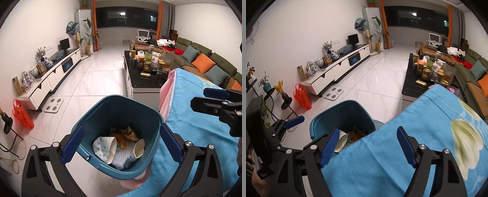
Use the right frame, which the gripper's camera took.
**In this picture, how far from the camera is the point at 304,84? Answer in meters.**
1.365 m.

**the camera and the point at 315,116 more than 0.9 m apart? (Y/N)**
Y.

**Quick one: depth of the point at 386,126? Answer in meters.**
0.197 m.

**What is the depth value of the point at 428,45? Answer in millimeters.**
2134 mm.

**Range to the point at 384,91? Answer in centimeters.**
152.2 cm.

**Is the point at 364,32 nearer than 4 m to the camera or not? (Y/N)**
Y.

